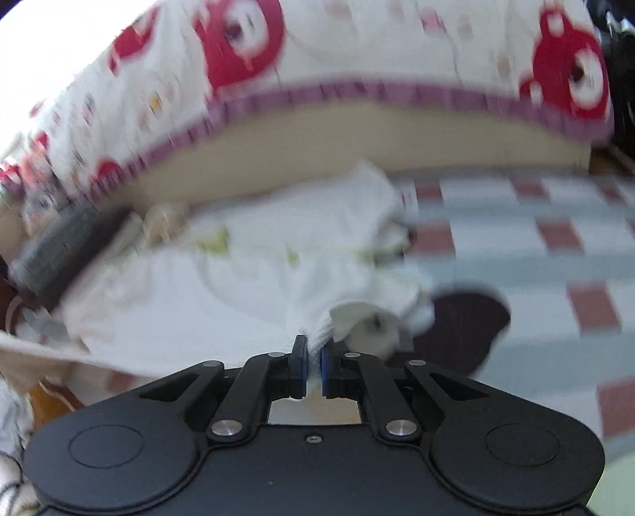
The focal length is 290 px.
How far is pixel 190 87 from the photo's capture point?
478 millimetres

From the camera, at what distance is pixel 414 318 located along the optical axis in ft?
0.947

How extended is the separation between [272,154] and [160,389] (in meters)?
0.567

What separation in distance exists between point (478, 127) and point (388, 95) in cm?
17.5

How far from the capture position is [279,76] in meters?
0.431

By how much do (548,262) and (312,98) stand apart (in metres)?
0.449

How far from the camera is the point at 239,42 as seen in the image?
1.290ft

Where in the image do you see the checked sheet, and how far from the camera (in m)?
(556, 254), 0.280 m

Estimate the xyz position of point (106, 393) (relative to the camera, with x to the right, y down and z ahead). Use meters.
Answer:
(-0.293, 0.170, 0.332)

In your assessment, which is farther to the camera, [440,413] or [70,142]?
[70,142]

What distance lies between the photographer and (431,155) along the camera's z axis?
48.8 cm

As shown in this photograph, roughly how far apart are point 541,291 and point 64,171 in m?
1.242

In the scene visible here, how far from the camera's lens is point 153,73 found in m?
0.469

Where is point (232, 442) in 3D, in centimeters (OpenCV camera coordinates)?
(-1.6, 3.4, 5.3)

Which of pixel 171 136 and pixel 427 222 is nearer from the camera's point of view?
pixel 427 222

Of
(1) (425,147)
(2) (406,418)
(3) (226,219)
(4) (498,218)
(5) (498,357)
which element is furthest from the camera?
(3) (226,219)

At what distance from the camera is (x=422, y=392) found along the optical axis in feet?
0.239

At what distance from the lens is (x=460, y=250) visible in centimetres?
34.0
